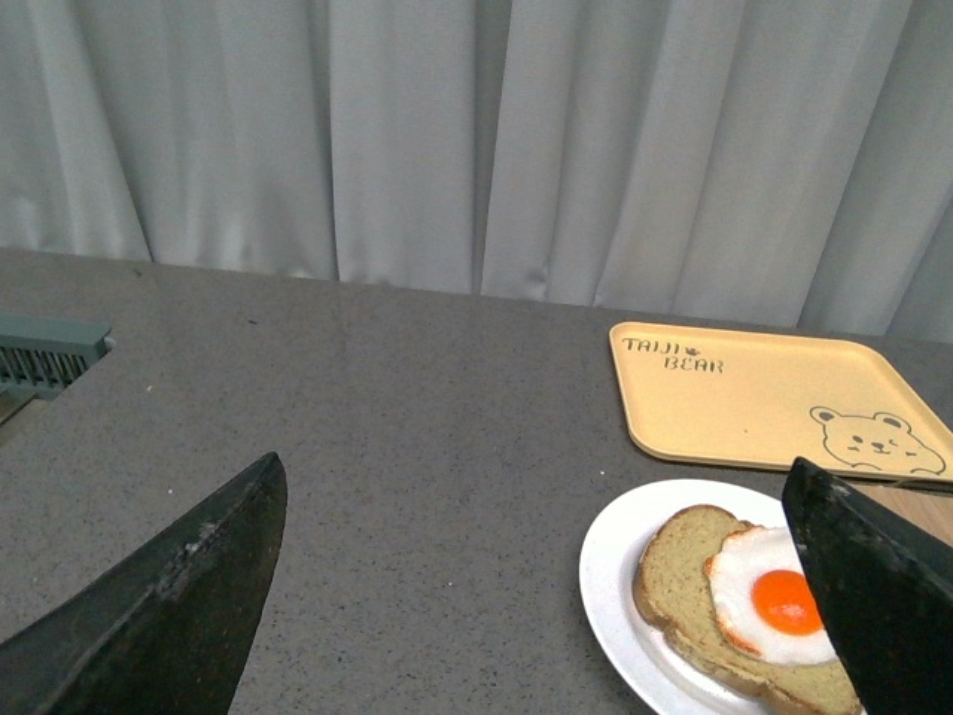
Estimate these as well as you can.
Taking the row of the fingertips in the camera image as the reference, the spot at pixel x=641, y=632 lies below it.
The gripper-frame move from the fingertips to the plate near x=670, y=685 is 10 cm to the right, 25 cm down and 12 cm forward.
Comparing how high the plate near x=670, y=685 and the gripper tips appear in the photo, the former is lower.
